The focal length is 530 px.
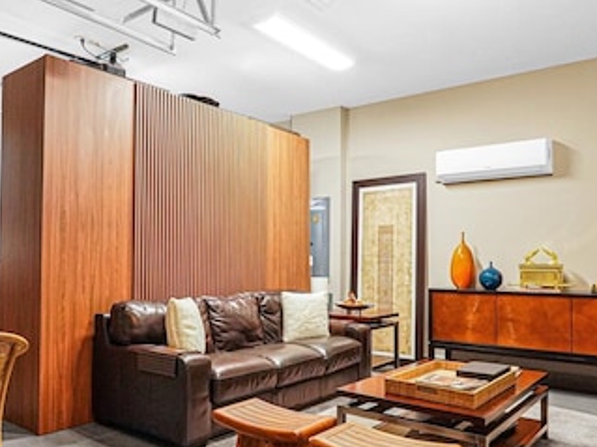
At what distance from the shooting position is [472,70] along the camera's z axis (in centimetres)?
591

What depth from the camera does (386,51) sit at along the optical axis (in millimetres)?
5313

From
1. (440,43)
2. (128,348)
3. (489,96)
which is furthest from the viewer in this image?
(489,96)

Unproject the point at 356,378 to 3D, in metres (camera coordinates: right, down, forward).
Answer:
(0.51, 1.44, 4.94)

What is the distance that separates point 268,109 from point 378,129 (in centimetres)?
150

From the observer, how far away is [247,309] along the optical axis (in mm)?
4653

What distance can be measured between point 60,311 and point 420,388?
2433 millimetres

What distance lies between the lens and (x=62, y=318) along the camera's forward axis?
3.58 m

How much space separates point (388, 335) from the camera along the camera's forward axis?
677 centimetres

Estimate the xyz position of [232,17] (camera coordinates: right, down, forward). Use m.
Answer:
(-0.57, -1.72, 4.52)

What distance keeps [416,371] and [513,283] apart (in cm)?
281

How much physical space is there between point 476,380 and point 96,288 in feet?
8.71

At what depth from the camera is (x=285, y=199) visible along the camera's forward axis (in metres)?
5.89

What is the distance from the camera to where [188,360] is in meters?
3.27

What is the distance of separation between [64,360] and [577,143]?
5.18 meters

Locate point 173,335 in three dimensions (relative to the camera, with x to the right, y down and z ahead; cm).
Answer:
(-94, 83, 381)

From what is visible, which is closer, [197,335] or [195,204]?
[197,335]

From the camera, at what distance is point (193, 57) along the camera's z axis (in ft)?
17.6

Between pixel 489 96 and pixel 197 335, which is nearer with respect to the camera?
pixel 197 335

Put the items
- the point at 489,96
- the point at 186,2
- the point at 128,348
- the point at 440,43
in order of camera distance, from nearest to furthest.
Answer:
the point at 128,348, the point at 186,2, the point at 440,43, the point at 489,96

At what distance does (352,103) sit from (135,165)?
12.1ft

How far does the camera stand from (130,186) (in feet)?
13.6

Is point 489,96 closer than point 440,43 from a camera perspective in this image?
No
